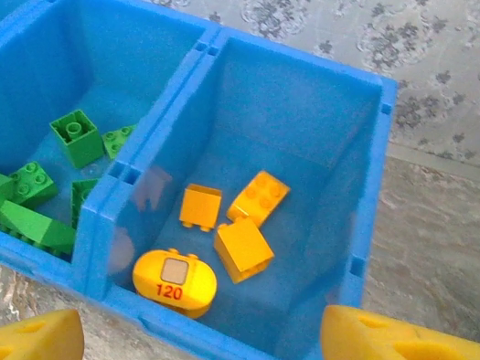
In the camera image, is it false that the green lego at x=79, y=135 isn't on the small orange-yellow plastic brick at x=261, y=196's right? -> no
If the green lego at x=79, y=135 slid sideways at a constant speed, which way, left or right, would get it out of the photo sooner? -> left
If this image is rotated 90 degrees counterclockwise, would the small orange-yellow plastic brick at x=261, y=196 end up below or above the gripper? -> above
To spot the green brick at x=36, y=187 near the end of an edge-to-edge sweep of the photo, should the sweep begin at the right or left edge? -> right
